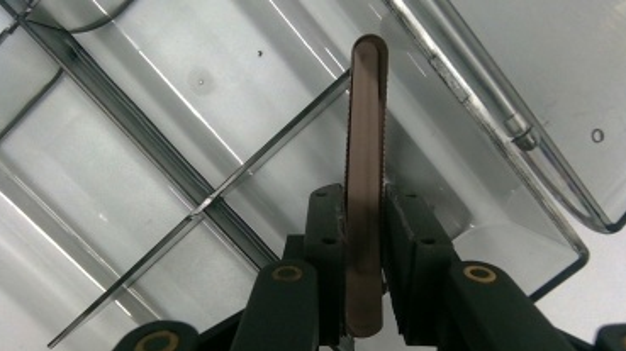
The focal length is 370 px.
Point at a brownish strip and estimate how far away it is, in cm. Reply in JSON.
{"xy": [368, 72], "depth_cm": 8.5}
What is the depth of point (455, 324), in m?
0.067
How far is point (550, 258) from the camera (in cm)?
12.4
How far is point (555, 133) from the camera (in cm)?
11.5
